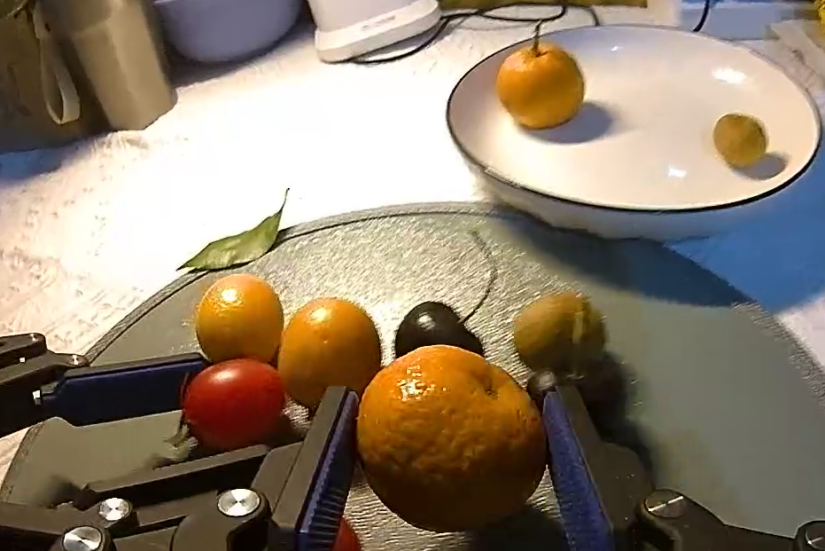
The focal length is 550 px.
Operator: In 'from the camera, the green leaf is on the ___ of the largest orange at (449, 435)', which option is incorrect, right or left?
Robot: Right.
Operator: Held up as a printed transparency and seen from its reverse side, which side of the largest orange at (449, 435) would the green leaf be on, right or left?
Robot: Right.
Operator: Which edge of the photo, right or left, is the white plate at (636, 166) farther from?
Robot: Left.
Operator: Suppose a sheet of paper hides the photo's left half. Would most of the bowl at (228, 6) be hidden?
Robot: Yes.
